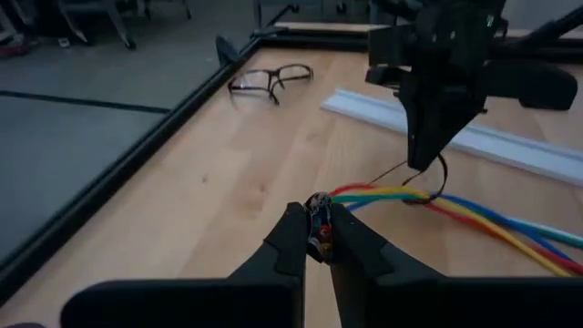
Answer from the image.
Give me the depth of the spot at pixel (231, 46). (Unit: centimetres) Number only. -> 56.2
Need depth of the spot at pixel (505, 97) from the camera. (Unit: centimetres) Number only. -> 23.8
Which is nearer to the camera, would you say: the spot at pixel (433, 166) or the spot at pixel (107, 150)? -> spot at pixel (433, 166)
